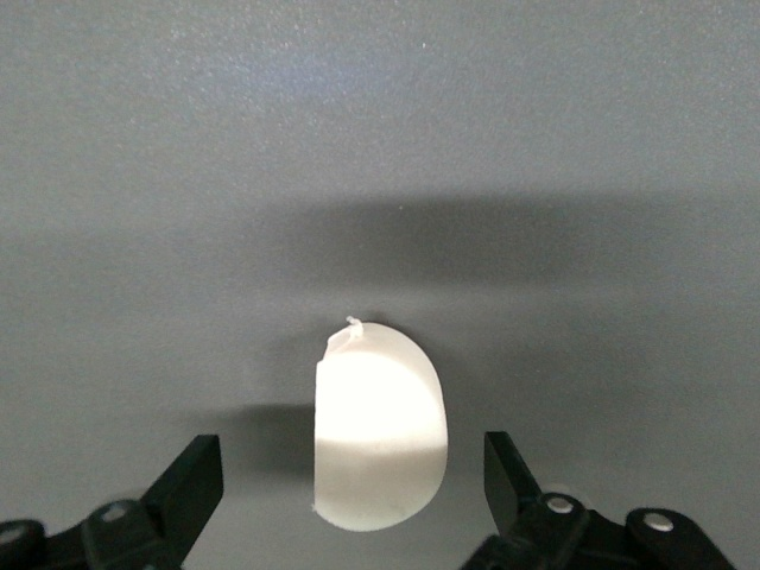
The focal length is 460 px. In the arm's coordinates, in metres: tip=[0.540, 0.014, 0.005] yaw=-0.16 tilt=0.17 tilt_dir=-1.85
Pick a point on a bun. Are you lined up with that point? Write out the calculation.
Bun: pixel (380, 436)
Where the gripper would land: (354, 464)
Offset right in the picture ≈ 0.010 m
Offset up in the picture ≈ 0.026 m
Picture right, in the arm's axes = (cos(yaw), sin(yaw)) = (cos(-0.16), sin(-0.16)) = (0.987, -0.159)
Picture up, in the arm's axes = (-sin(yaw), cos(yaw)) = (0.159, 0.987)
Move = offset right · picture right + offset up · picture up = 0.010 · (0.987, -0.159) + 0.026 · (0.159, 0.987) = (0.014, 0.024) m
Goal = tip + move = (0.540, 0.014) + (0.014, 0.024) = (0.554, 0.038) m
Distance to move = √(0.014² + 0.024²) = 0.028 m
Lined up (within 0.02 m)? 0.028 ≥ 0.02, so no
